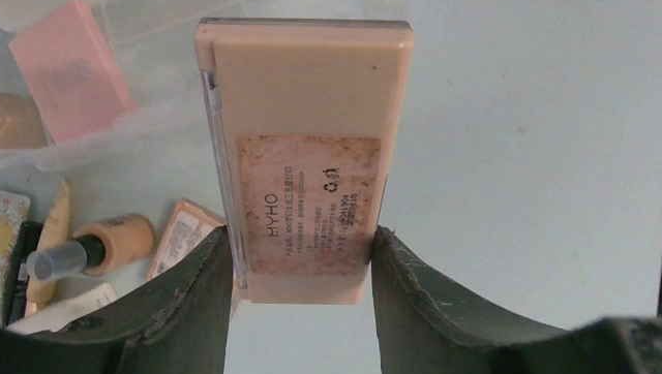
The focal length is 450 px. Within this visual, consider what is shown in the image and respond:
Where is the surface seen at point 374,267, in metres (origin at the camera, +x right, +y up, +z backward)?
(0.013, -0.023, -0.131)

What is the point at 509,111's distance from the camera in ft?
0.959

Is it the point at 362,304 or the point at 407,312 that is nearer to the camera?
the point at 407,312

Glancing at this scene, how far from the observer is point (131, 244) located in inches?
12.01

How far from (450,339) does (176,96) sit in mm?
305

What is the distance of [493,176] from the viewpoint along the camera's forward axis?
0.296 metres

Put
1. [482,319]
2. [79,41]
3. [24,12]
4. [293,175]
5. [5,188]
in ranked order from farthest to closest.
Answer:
[5,188] → [24,12] → [79,41] → [293,175] → [482,319]

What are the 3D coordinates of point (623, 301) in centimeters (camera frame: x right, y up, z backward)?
(18.6, -7.3, -29.1)

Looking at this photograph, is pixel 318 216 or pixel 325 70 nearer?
pixel 325 70

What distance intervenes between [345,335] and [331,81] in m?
0.258

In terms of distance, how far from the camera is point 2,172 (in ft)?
1.155

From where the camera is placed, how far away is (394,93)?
0.099m

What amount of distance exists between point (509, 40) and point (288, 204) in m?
0.231

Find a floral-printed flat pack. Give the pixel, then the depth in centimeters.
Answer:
[0,244], 34.1 centimeters

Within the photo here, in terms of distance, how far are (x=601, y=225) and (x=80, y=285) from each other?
38.3 cm

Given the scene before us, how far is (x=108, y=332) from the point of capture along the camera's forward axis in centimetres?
6.5

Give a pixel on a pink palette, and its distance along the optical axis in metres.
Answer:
(68, 83), 0.242 metres

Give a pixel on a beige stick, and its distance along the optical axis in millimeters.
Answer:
(57, 227), 331 millimeters

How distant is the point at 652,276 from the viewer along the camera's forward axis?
288 millimetres

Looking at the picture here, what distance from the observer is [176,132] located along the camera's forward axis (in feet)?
1.071
